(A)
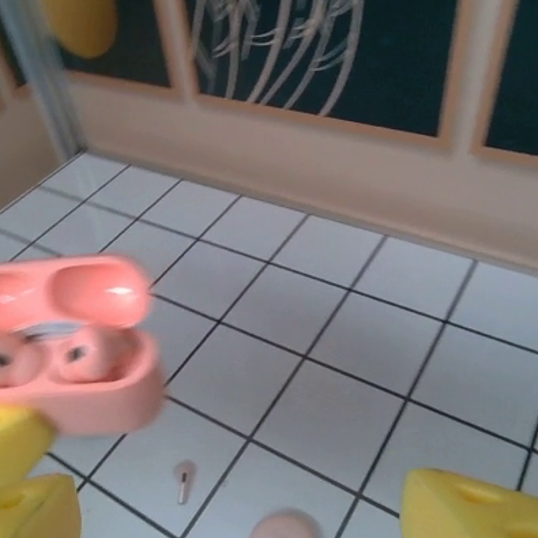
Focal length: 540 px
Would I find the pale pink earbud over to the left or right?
left

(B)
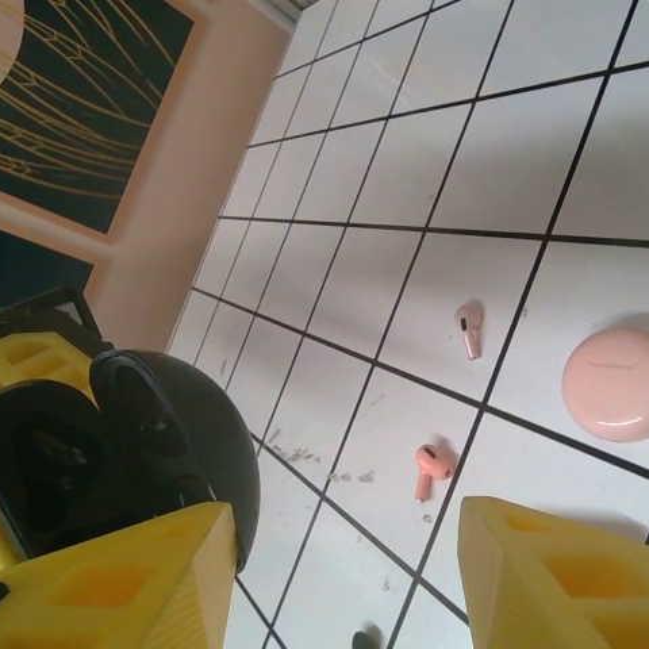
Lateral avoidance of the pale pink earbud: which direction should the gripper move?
left

